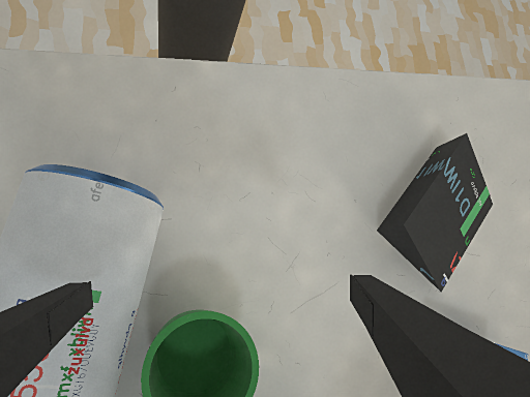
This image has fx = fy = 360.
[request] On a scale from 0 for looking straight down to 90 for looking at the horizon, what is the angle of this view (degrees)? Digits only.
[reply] 20
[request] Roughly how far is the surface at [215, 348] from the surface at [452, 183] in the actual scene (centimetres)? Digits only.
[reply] 20
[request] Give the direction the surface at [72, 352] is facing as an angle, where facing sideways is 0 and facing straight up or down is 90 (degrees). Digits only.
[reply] 63
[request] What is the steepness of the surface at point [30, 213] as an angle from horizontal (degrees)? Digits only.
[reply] 32
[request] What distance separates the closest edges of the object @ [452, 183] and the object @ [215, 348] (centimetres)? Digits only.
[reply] 12
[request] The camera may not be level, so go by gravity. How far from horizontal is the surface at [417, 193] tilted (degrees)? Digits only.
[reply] 89
